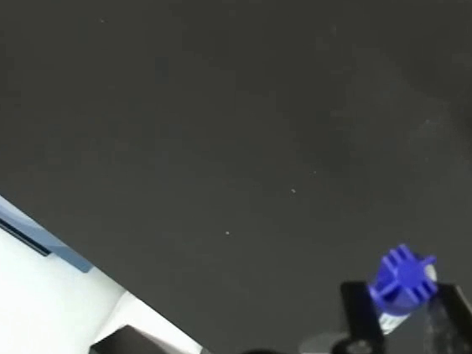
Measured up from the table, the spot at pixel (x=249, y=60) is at 0.0 inches.
